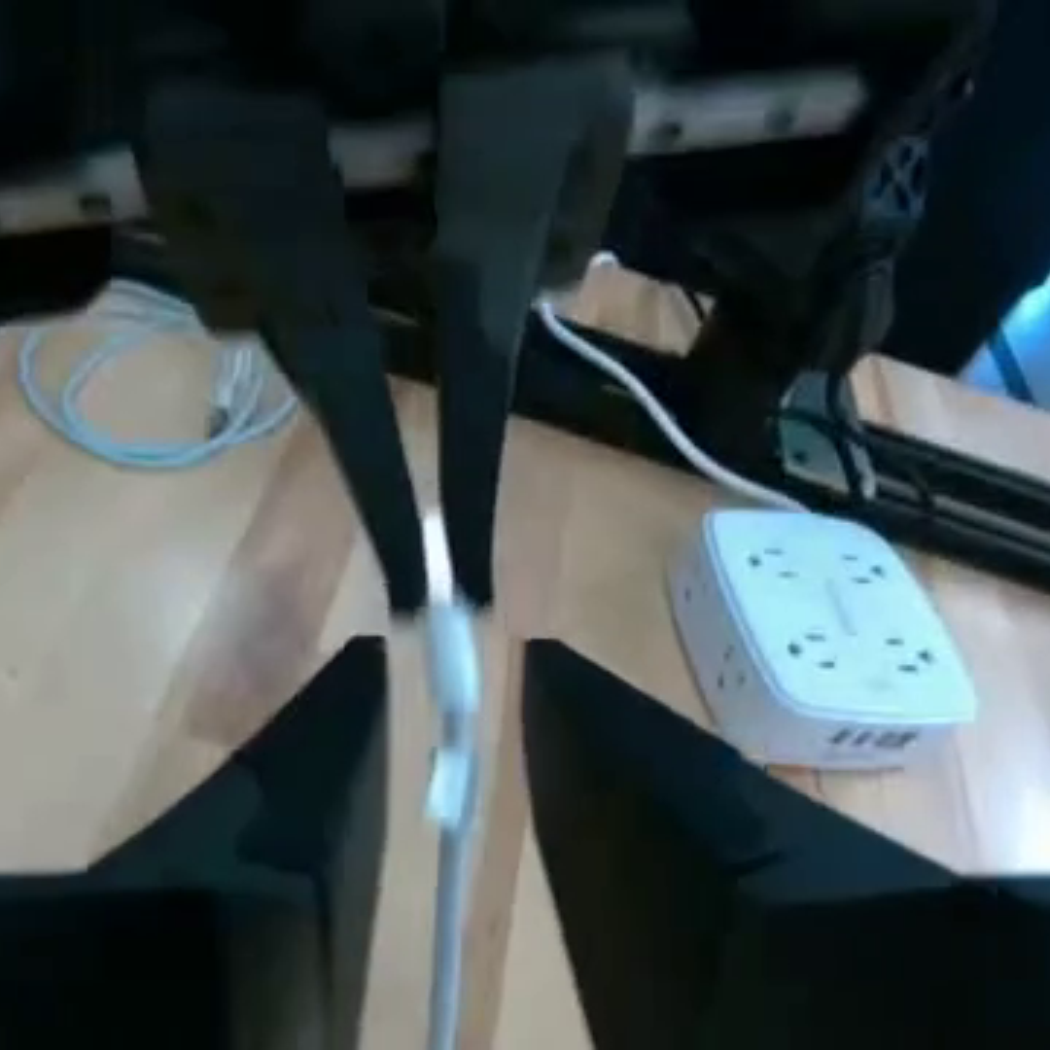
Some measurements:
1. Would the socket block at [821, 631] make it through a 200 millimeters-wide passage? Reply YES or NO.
YES.
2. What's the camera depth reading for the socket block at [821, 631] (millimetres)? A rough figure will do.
380 millimeters.
